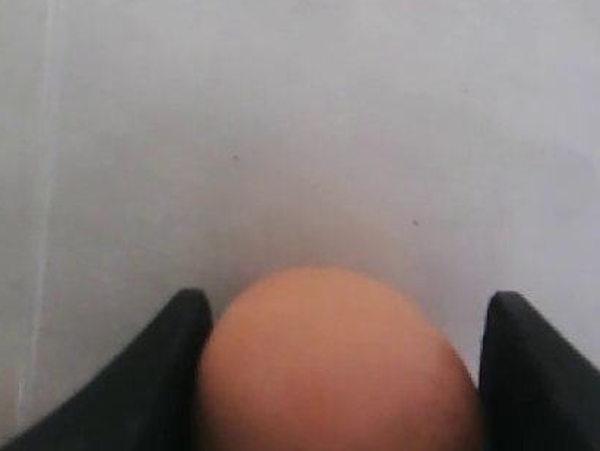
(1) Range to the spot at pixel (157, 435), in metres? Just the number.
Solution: 0.093
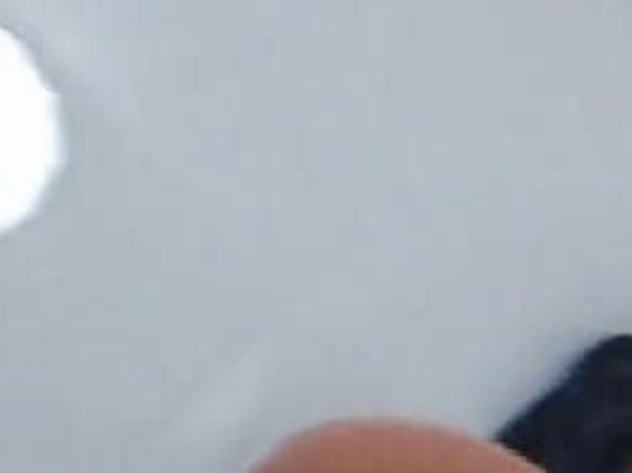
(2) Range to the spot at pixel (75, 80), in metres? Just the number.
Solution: 0.743
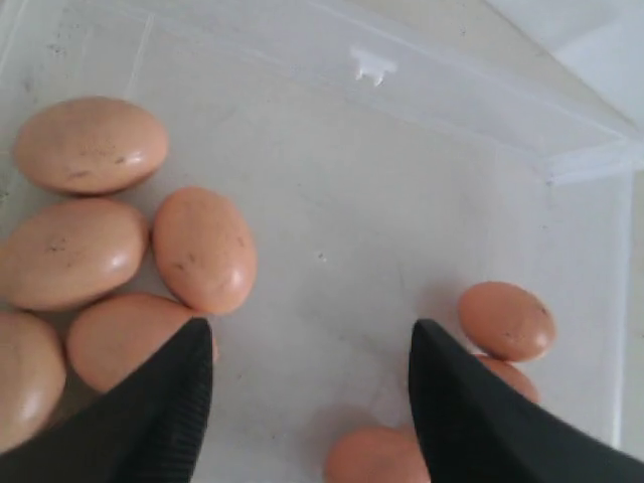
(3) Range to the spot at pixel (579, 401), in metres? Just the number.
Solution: 0.328
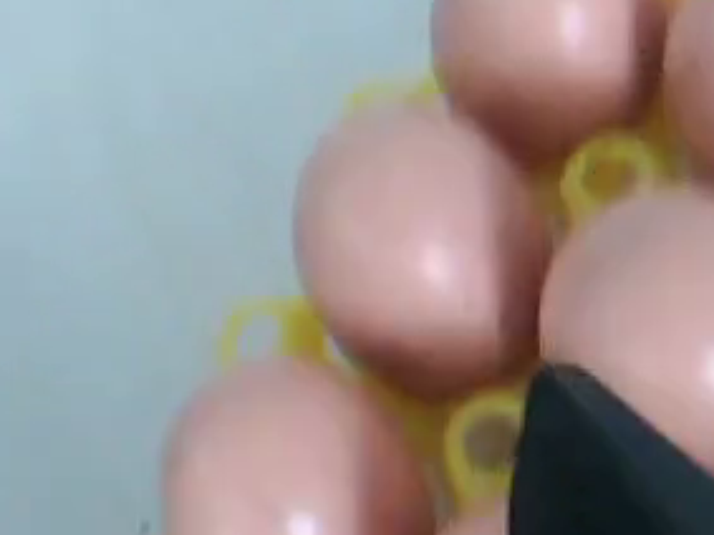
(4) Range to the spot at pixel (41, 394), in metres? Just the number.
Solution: 0.302
